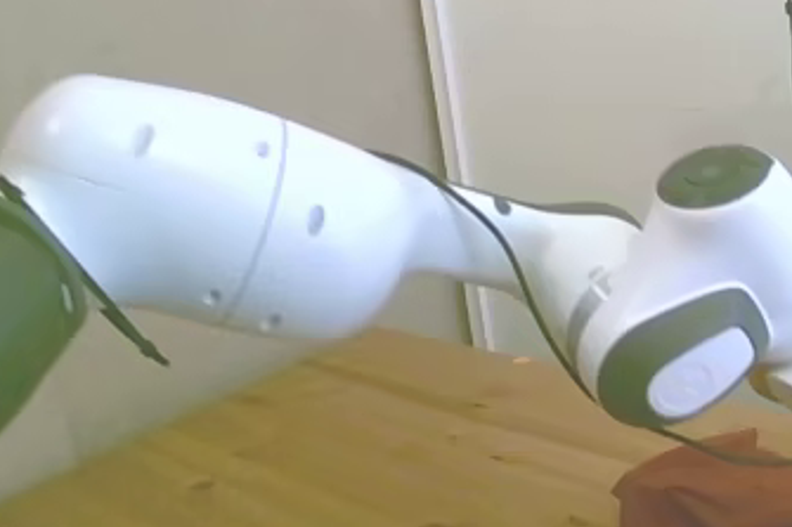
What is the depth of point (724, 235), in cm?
53.2
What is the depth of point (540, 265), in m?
0.62
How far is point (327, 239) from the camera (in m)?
0.43
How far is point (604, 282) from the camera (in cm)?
56.4
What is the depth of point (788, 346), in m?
0.58
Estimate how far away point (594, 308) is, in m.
0.56
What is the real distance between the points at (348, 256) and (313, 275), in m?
0.02
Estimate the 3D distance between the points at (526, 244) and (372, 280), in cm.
18.1
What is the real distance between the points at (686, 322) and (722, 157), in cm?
9.9
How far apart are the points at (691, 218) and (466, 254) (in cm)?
15.0
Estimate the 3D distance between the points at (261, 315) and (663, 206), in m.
0.23
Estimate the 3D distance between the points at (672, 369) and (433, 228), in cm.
16.6
